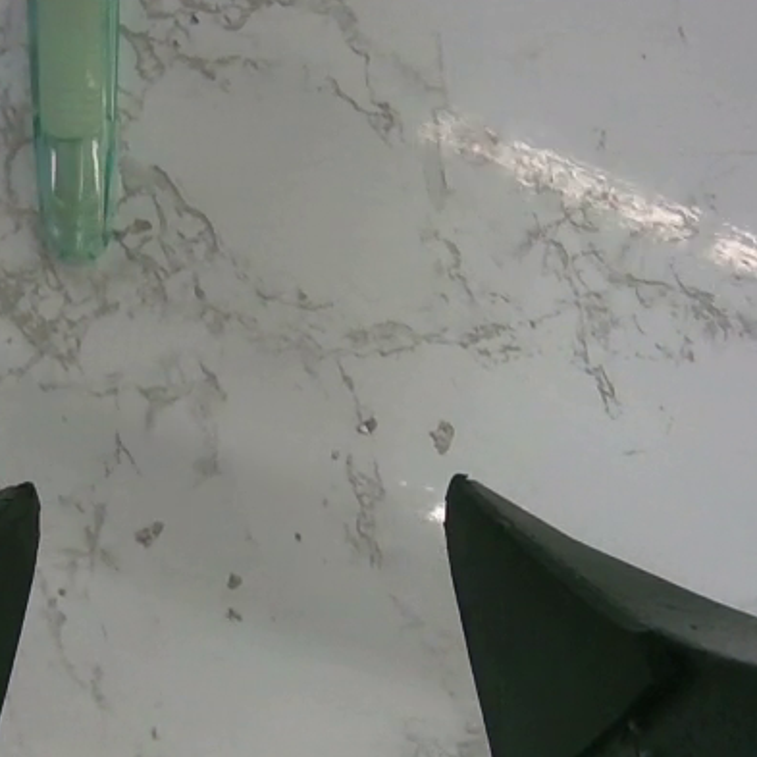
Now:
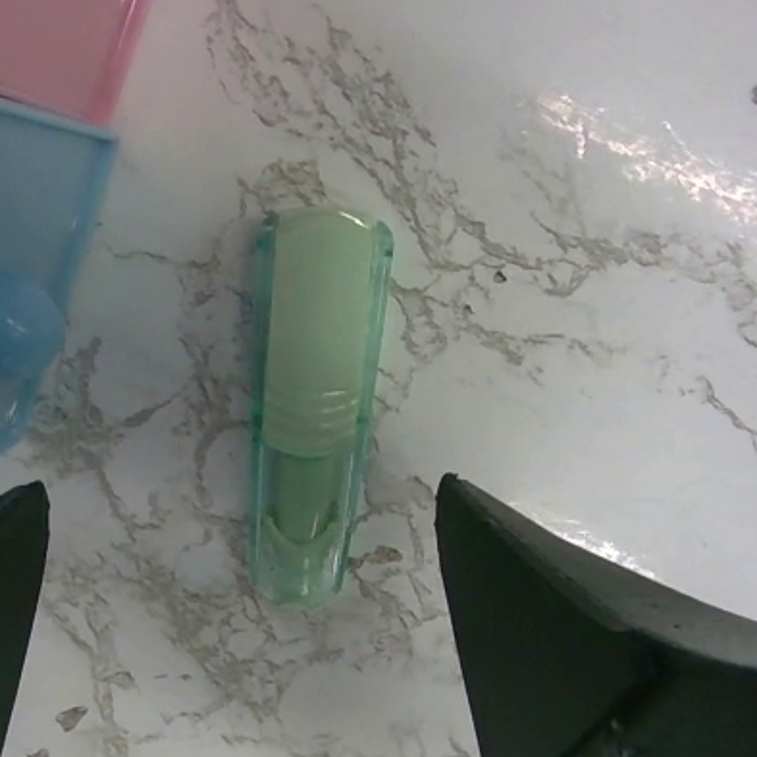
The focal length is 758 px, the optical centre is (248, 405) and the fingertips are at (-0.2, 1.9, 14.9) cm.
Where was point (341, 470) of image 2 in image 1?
[95, 150]
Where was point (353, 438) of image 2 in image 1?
[104, 128]
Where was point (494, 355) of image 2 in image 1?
[196, 74]
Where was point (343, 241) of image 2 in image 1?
out of view
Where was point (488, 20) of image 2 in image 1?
out of view
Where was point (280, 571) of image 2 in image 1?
[61, 232]
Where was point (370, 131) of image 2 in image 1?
out of view
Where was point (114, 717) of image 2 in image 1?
out of view
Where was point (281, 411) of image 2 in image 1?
[51, 108]
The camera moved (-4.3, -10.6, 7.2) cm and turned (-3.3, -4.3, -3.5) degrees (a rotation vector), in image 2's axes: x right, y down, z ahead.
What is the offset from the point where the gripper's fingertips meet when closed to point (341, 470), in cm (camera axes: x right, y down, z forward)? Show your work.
Match in image 1: (95, 150)
Lens distortion: small
With the camera's turn undone = (95, 150) rotated by (3.3, 4.3, 3.5) degrees = (168, 96)
Shift in y = 96 - 470 = -374 px
Pixels from centre = 96 - 405 = -309 px
Depth = (focal length * move down - pixels from centre * move ahead) / shift = (758 * (-10.6) - (-309) * 7.2) / (-374) = (-8034.8 - (-2224.8)) / (-374) = -5810 / (-374) = 15.5 cm
Right of the camera = (x - centre x) * depth / focal length = (341 - 248) * 15.5 / 758 = 1.9 cm
Down from the camera = (y - centre y) * depth / focal length = (470 - 405) * 15.5 / 758 = 1.3 cm
From the fingertips = (right, down, depth) - fingertips = (1.9, 1.3, 15.5) - (-0.2, 1.9, 14.9) = (2.1, -0.6, 0.6) cm
Between the fingers? maybe
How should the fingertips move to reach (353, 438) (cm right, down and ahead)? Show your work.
Match in image 1: (104, 128)
Lens distortion: small
With the camera's turn undone = (104, 128) rotated by (3.3, 4.3, 3.5) degrees = (178, 74)
Shift in y = 74 - 438 = -364 px
Pixels from centre = 74 - 405 = -331 px
Depth = (focal length * move down - pixels from centre * move ahead) / shift = (758 * (-10.6) - (-331) * 7.2) / (-364) = (-8034.8 - (-2383.2)) / (-364) = -5651.6 / (-364) = 15.5 cm
Right of the camera = (x - centre x) * depth / focal length = (353 - 248) * 15.5 / 758 = 2.1 cm
Down from the camera = (y - centre y) * depth / focal length = (438 - 405) * 15.5 / 758 = 0.7 cm
From the fingertips = (right, down, depth) - fingertips = (2.1, 0.7, 15.5) - (-0.2, 1.9, 14.9) = (2.3, -1.2, 0.6) cm
Between the fingers? maybe
